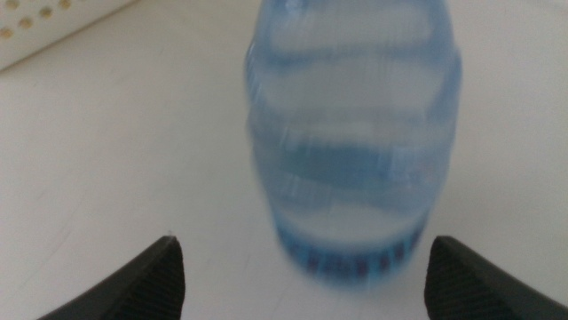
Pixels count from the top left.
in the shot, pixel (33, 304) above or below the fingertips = below
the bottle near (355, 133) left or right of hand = right
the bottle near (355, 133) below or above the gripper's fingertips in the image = above
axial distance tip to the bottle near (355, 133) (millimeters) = 127
